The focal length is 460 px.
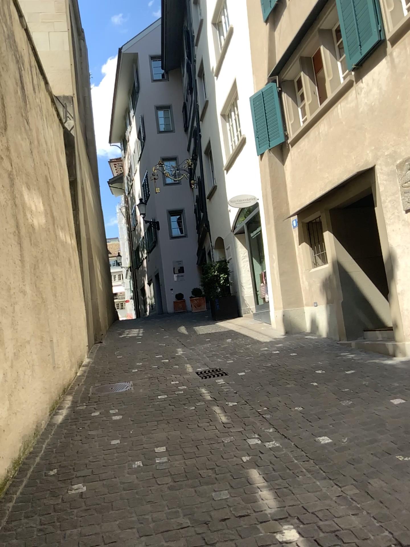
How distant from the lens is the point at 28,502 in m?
2.88

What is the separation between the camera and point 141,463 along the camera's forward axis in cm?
333

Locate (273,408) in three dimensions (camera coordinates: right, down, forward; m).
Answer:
(0.65, 1.32, 4.40)

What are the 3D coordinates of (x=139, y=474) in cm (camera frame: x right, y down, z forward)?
(-46, 140, 316)

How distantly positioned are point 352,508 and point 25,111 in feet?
15.4

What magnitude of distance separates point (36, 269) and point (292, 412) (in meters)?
2.92

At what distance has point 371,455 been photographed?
3.20 metres

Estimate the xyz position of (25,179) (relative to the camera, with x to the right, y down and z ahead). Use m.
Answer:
(-1.84, -0.94, 4.65)

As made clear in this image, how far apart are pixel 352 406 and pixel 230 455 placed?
1408 millimetres

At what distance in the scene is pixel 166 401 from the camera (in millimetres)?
4863

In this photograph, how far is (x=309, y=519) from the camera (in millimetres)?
2506

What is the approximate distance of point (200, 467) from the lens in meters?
3.21

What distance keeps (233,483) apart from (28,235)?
2.99 metres

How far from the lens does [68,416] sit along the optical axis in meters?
4.52

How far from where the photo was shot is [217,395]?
499 cm

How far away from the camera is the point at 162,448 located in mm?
3582
